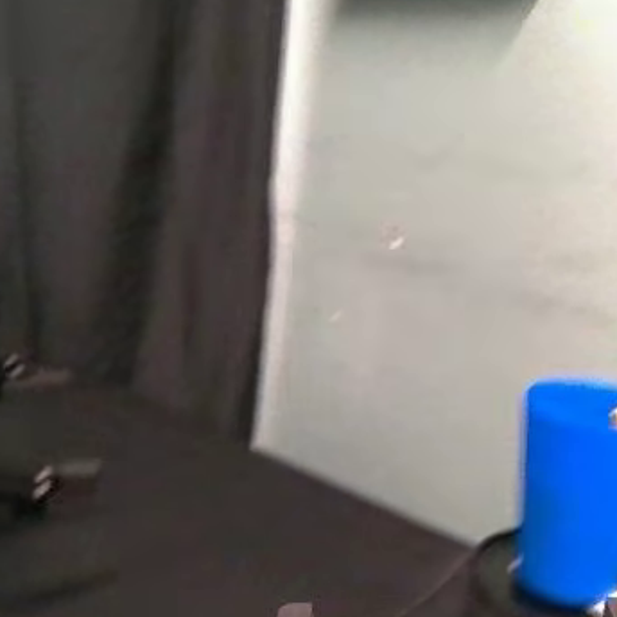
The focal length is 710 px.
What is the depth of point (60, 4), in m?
0.720
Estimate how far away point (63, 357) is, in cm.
84.7
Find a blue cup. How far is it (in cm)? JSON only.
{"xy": [599, 436], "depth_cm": 26.0}
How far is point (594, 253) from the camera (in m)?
0.750
